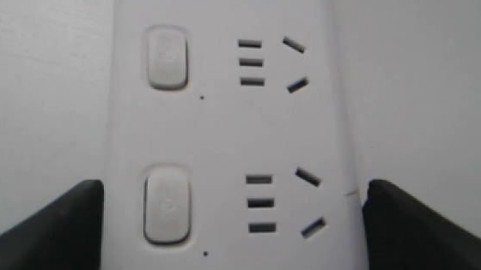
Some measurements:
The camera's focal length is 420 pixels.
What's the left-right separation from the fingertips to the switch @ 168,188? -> It's 1.8 centimeters to the left.
